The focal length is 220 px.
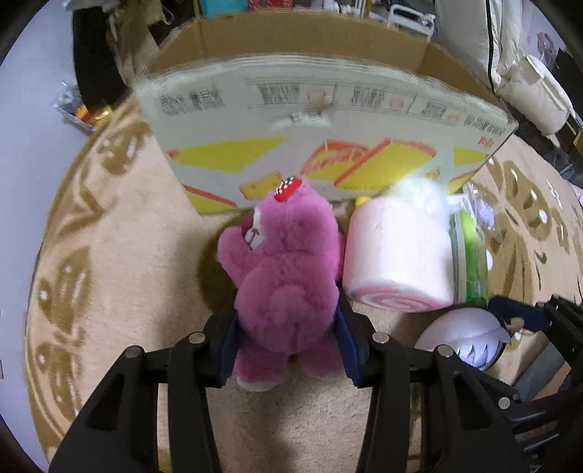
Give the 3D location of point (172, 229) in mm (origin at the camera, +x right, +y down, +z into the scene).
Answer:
(-90, -7, 158)

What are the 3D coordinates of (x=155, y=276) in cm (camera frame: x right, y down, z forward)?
(-9.8, 2.9, 14.3)

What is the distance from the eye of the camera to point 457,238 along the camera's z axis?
134 millimetres

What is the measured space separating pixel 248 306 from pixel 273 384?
4.5cm

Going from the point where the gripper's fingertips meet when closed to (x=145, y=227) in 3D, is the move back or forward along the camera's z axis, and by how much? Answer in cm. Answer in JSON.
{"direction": "forward", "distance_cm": 2.7}

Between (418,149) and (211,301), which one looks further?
(211,301)

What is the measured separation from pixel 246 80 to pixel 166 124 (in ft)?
0.132

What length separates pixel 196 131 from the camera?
8.7cm

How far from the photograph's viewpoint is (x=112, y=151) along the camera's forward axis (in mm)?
207

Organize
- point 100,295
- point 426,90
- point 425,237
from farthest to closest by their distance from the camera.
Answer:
point 100,295 > point 425,237 > point 426,90

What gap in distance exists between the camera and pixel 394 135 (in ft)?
0.347

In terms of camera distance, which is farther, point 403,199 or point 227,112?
point 403,199

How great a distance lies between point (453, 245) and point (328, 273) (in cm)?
10.8

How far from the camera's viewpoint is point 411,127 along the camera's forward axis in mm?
99

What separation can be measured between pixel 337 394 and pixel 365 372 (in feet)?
0.263

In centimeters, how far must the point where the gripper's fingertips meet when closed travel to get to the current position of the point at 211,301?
5.2

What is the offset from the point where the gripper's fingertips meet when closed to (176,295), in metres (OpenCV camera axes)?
(-0.077, 0.006, 0.008)

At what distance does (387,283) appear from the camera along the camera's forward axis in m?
0.096

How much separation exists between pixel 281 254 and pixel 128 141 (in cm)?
26.2

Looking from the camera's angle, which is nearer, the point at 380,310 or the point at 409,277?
the point at 409,277

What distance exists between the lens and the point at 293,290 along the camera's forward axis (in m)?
0.094

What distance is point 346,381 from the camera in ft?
0.406

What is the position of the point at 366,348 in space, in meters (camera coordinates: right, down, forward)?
(0.029, 0.041, 0.072)

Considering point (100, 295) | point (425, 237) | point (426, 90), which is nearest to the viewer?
point (426, 90)

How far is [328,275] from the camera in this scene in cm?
10.3

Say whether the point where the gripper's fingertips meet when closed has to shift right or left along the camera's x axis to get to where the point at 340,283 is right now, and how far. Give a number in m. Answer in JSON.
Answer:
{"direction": "right", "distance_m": 0.027}

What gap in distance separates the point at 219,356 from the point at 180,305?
0.271ft
